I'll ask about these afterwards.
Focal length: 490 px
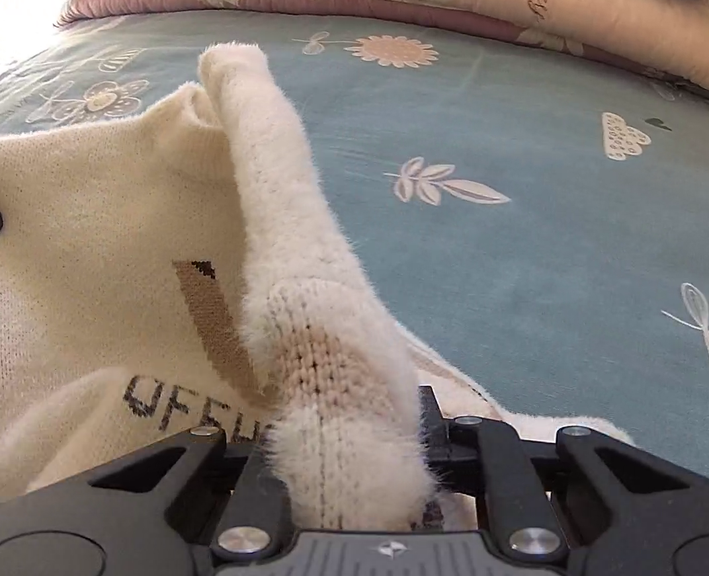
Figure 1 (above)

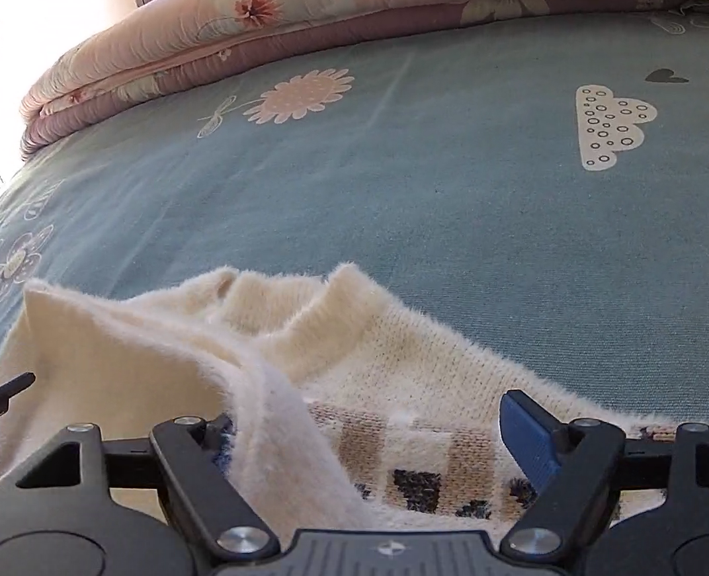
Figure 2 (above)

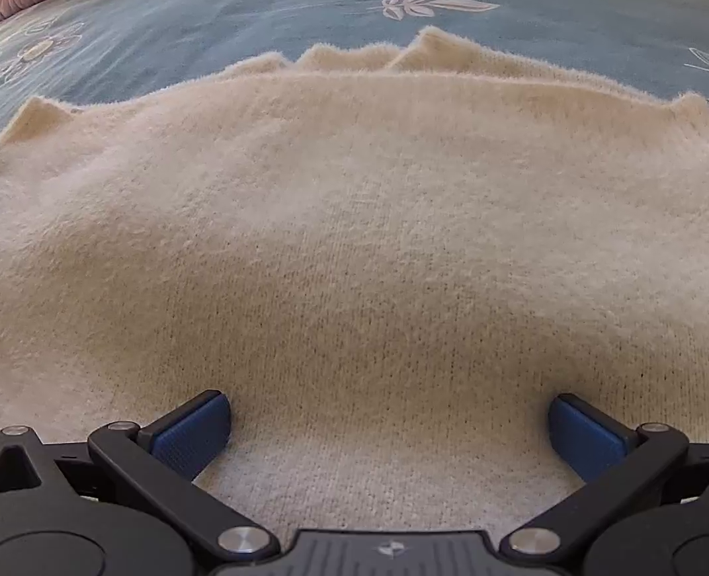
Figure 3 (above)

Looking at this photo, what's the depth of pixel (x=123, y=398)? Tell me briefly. 14.2 cm or so.
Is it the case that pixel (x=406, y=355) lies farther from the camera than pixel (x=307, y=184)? No.
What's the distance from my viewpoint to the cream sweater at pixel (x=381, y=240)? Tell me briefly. Its depth is about 15.4 cm.
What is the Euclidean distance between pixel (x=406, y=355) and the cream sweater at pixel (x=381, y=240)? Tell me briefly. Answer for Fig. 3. approx 3.9 cm
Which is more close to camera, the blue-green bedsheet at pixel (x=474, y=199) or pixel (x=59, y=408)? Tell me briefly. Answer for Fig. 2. Pixel (x=59, y=408) is nearer the lens.
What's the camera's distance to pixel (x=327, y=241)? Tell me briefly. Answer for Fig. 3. I'd say 15.6 cm.
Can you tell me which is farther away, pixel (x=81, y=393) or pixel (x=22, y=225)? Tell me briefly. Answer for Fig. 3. Pixel (x=22, y=225) is the farther one.
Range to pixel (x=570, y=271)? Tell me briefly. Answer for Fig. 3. 14.1 cm, roughly.
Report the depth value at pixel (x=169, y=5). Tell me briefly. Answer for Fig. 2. Looks like 74.1 cm.
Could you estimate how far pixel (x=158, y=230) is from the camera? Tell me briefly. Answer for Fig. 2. About 46.6 cm from the camera.
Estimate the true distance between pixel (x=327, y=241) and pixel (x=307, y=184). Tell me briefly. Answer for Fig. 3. I'd say 3.1 cm.
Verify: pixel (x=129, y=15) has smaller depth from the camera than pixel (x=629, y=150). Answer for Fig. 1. No.
